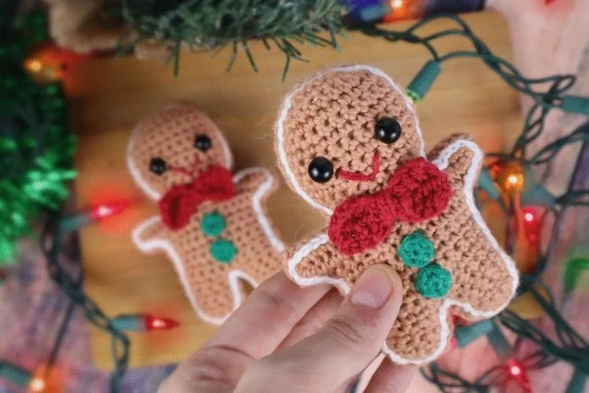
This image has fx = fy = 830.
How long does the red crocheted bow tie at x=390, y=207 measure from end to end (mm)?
Roughly 50 millimeters
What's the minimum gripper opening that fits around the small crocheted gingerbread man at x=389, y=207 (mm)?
Roughly 88 millimeters
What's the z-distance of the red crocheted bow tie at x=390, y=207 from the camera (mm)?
Roughly 315 millimeters
